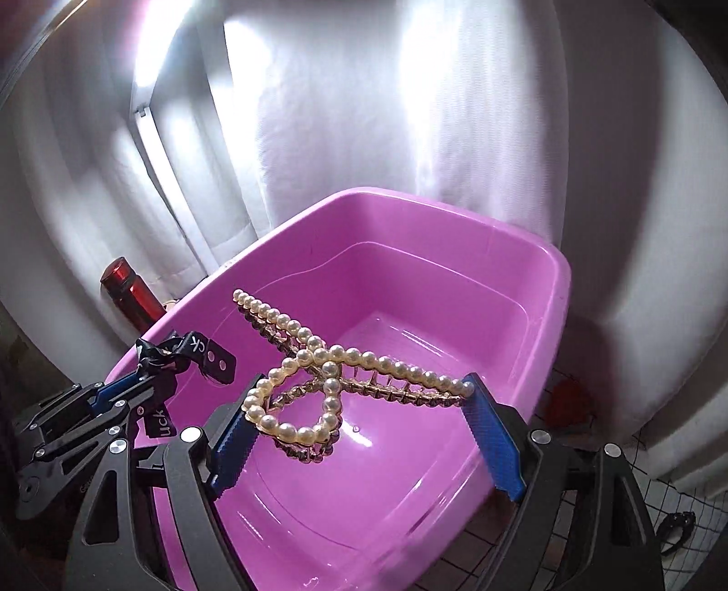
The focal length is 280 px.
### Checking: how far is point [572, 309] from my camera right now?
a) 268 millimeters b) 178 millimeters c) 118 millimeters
a

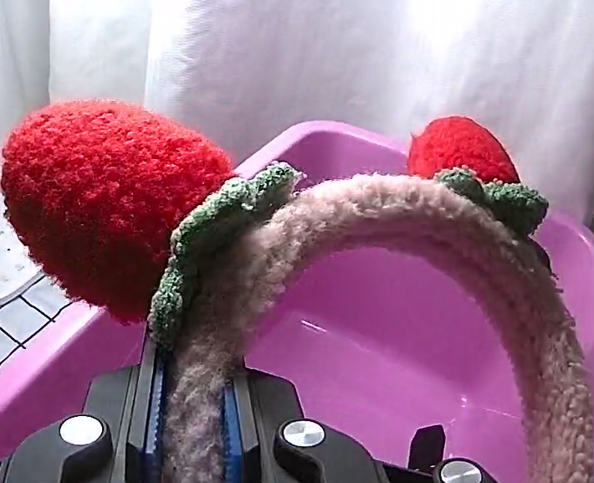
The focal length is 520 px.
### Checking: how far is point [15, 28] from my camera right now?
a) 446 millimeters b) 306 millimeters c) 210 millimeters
a

